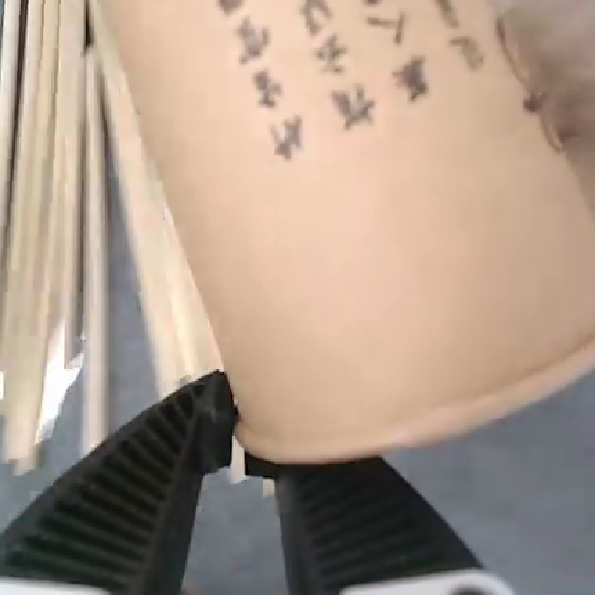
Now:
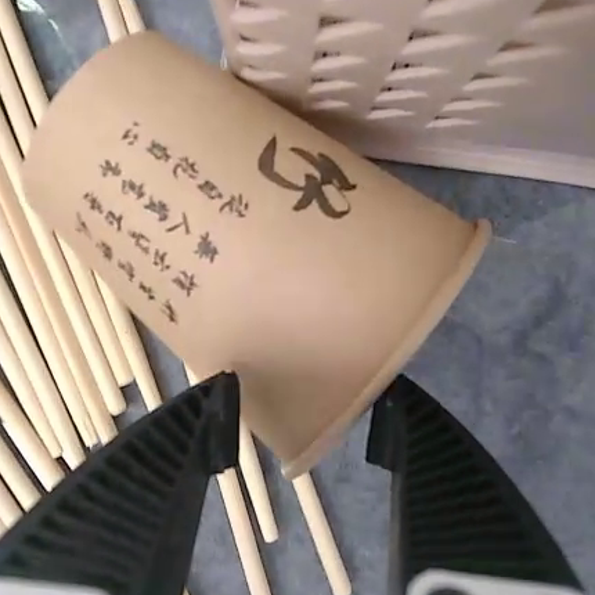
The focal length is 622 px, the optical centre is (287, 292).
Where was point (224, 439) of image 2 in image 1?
on the gripper
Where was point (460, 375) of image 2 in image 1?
hidden
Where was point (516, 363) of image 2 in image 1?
hidden
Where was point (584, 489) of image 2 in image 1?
[590, 443]
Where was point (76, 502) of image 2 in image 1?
on the gripper
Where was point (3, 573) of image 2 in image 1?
on the gripper
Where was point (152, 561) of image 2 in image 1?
on the gripper
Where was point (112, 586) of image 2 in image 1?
on the gripper
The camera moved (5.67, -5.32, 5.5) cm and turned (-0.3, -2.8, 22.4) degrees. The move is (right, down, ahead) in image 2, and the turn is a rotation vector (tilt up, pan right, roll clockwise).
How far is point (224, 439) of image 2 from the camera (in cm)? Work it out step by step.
In image 1: it moves with the camera, so can't triangulate
Depth by eye: about 11.9 cm
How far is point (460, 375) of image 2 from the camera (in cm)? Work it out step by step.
In image 1: hidden, so can't triangulate
Depth by eye: about 18.9 cm
